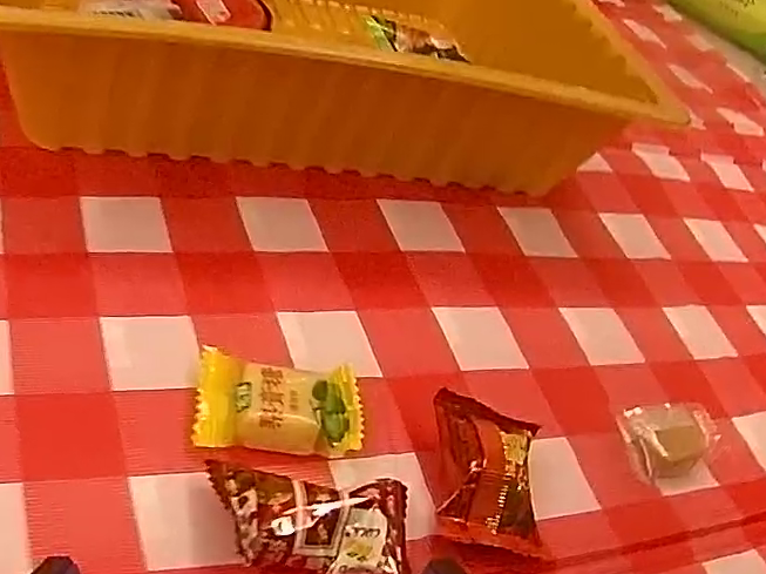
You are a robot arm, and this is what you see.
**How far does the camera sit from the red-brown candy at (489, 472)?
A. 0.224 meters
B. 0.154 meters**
A

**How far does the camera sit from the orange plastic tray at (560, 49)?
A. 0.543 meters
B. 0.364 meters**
B

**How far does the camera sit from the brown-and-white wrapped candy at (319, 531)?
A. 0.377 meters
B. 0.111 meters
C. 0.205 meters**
C

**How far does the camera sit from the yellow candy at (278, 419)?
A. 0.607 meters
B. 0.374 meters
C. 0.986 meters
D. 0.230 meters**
D

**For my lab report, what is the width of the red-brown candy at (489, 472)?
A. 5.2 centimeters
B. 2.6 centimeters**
B

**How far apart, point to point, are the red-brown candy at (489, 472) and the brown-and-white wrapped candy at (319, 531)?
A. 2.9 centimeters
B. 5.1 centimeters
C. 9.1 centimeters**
B

